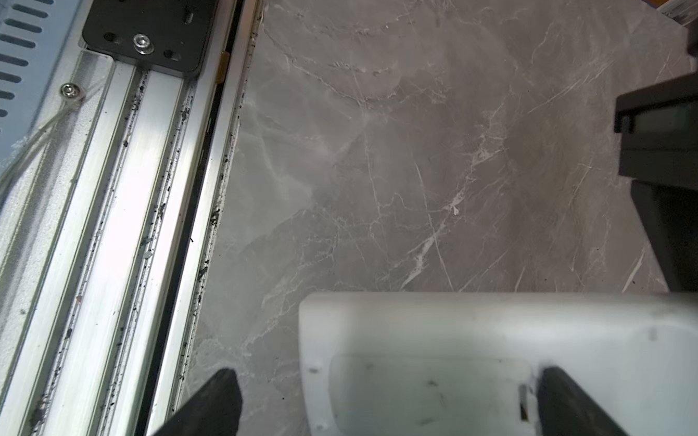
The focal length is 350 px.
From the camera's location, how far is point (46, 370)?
22.6 centimetres

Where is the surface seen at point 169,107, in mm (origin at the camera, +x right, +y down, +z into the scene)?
(-127, -76, 266)

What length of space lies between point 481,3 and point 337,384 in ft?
1.387

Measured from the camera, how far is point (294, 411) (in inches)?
10.10

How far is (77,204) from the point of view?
0.790 ft

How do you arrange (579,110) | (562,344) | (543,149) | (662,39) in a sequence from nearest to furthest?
(562,344)
(543,149)
(579,110)
(662,39)

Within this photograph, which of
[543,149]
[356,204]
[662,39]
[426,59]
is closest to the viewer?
[356,204]

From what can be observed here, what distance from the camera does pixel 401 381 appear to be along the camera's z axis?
0.337 ft

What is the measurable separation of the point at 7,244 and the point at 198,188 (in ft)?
0.327

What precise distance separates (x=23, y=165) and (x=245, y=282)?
0.472ft

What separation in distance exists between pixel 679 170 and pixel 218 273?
0.251 m

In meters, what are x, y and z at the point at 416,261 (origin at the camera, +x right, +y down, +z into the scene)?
(0.059, 0.035, 0.301)

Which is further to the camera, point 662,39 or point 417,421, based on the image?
point 662,39

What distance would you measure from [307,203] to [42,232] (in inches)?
6.16

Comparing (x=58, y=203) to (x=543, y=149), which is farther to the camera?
(x=543, y=149)

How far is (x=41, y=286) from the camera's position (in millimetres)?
231

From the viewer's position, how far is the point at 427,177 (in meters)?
0.318

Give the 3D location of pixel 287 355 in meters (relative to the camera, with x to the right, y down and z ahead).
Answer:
(-0.041, 0.088, 0.261)

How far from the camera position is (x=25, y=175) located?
23.5 centimetres

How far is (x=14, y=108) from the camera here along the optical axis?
9.35 inches

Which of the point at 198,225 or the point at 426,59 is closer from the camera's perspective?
the point at 198,225

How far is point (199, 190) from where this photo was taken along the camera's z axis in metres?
0.264

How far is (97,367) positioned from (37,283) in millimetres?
57
